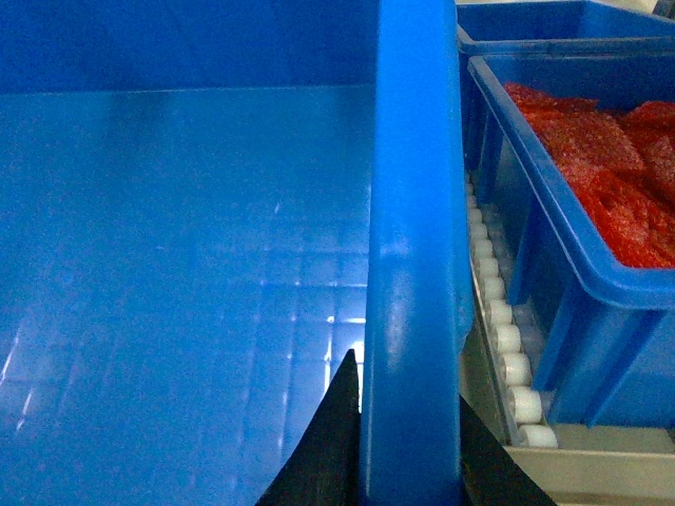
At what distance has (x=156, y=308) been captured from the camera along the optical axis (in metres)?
0.251

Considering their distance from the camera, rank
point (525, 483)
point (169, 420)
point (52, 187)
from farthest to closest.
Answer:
1. point (52, 187)
2. point (169, 420)
3. point (525, 483)

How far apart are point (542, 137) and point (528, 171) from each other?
24.2 centimetres

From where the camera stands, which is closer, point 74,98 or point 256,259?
point 256,259

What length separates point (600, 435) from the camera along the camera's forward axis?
1.111 feet

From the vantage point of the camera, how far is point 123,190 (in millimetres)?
286

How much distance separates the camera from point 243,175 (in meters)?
0.281

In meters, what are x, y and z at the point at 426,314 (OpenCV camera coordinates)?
(0.014, 0.009, 0.073)

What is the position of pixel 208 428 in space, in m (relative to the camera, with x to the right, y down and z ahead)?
(-0.071, 0.086, 0.218)

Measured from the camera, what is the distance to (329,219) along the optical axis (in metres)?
0.265

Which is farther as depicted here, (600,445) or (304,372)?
(600,445)

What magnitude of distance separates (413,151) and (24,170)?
0.329 meters

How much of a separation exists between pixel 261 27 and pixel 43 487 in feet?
0.915

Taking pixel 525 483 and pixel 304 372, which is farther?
pixel 304 372

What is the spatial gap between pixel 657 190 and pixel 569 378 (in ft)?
0.963

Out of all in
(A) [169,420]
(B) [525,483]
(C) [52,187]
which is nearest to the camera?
(B) [525,483]

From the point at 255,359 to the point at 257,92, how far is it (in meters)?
0.187

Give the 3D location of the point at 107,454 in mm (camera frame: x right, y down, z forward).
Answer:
(-124, 101, 219)

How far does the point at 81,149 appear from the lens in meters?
0.301

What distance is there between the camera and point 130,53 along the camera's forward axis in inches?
11.05

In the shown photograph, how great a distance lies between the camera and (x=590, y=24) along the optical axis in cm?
92.5

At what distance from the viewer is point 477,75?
1.756 ft

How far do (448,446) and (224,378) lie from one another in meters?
0.184
